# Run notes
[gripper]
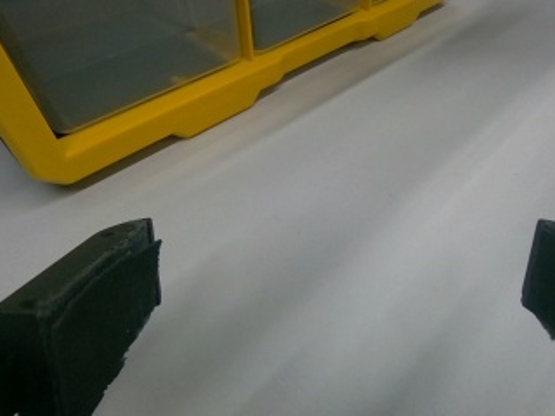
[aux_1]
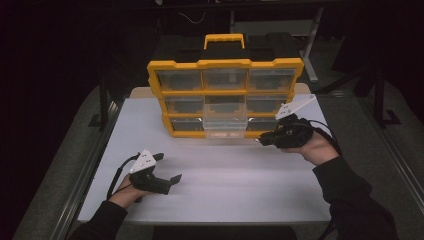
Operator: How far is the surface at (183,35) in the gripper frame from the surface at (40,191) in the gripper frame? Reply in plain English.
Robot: Somewhere around 11.1 centimetres.
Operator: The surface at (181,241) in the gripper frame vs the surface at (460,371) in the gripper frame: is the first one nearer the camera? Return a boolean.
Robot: False
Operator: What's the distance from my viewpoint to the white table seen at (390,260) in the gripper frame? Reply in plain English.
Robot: It's roughly 16.4 centimetres from the lens.
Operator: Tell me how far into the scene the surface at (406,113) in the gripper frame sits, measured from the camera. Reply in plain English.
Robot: Looks like 24.1 centimetres.
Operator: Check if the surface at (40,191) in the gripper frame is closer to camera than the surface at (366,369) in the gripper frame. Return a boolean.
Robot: False
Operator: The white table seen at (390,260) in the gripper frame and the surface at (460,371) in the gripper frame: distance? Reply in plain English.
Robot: That's roughly 5.2 centimetres.
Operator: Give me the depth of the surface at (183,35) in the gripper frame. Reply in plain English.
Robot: Estimated at 20.3 centimetres.
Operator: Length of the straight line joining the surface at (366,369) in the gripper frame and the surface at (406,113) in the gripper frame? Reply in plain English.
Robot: It's about 17.0 centimetres.
